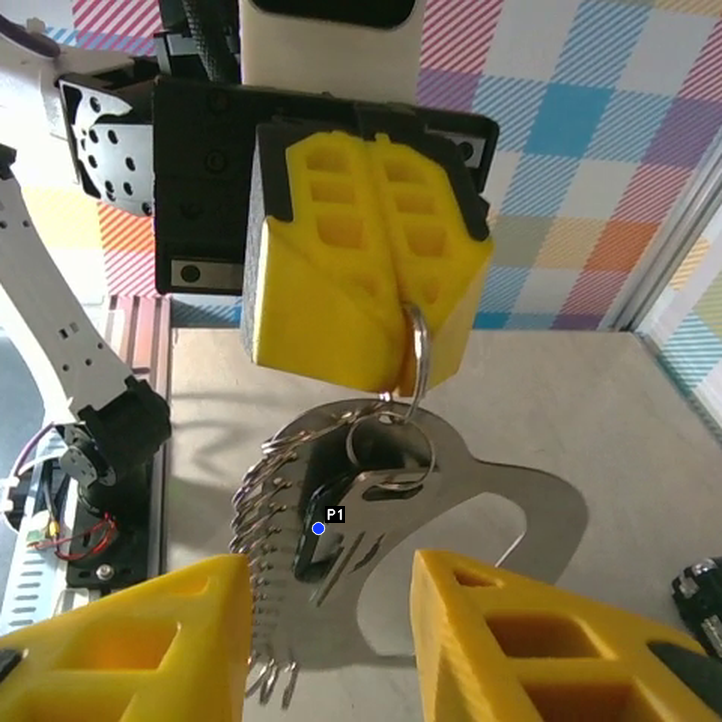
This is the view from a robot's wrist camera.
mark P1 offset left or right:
0.002 m left
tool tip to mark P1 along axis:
0.035 m
